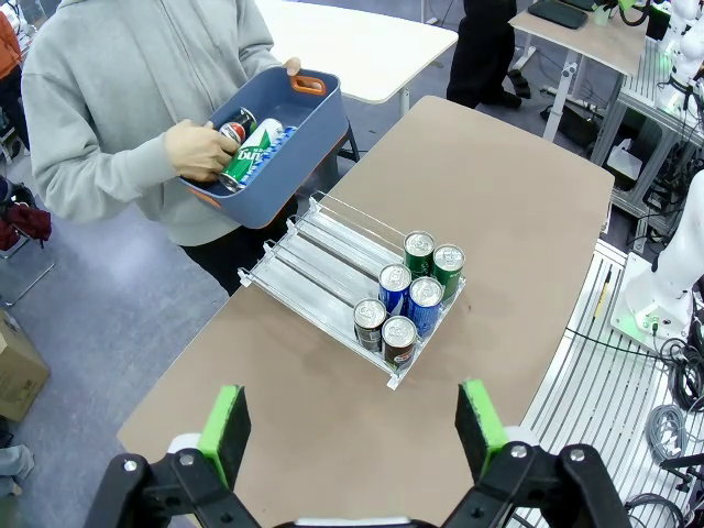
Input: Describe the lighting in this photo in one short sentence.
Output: The scene is brightly and evenly lit.
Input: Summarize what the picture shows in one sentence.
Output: A person in a grey hoodie holds a blue bin of drink cans beside a tan table, where six cans stand on a sloped rack in front of a robot's black and green grippers.
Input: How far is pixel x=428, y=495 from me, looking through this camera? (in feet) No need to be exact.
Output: 2
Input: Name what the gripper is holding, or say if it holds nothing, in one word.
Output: Nothing
